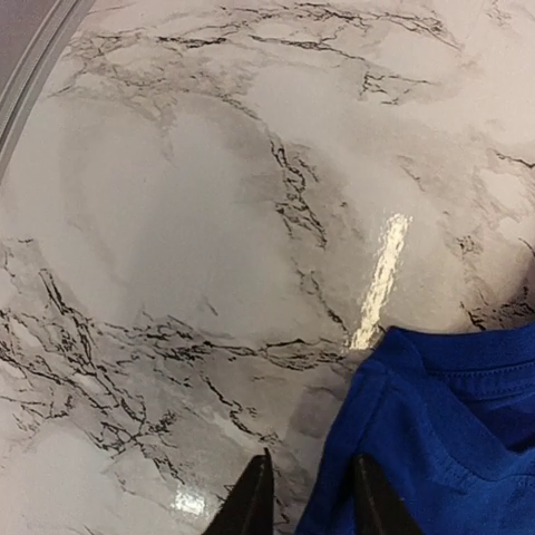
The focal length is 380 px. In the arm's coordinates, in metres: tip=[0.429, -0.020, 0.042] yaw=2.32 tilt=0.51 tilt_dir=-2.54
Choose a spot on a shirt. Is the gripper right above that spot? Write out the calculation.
Shirt: pixel (477, 422)
Spot straight below the gripper: (306, 430)
Gap right in the picture ≈ 0.056 m
Gap up in the picture ≈ 0.003 m
Picture right, in the arm's axes = (cos(yaw), sin(yaw)) = (cos(2.32), sin(2.32)) = (-0.681, 0.732)
Picture up, in the arm's axes = (-sin(yaw), cos(yaw)) = (-0.732, -0.681)
Move = gap right × picture right + gap up × picture up = 0.056 × (-0.681, 0.732) + 0.003 × (-0.732, -0.681) = (-0.040, 0.039) m
Target = tip + move = (0.429, -0.020) + (-0.040, 0.039) = (0.389, 0.019) m
Length of the move = √((-0.040)² + 0.039²) = 0.056 m
Lined up (within 0.02 m)? 0.056 ≥ 0.02, so no
